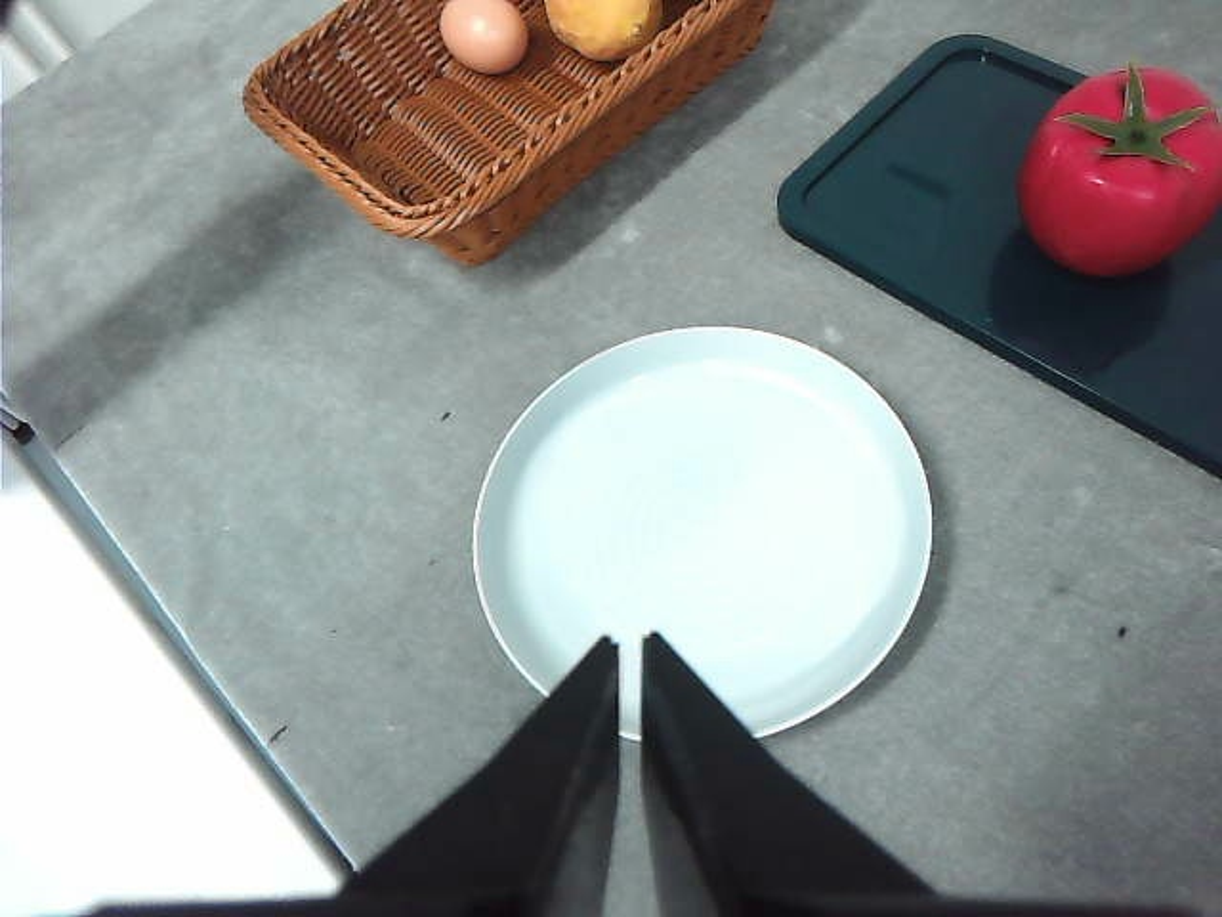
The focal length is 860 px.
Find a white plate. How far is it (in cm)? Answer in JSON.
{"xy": [711, 488], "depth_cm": 37.0}
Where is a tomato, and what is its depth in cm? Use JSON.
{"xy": [1121, 167], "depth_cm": 33.6}
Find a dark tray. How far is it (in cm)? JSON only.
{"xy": [905, 199], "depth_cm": 42.6}
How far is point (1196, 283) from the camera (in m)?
0.374
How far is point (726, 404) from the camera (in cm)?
38.8
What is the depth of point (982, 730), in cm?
30.7
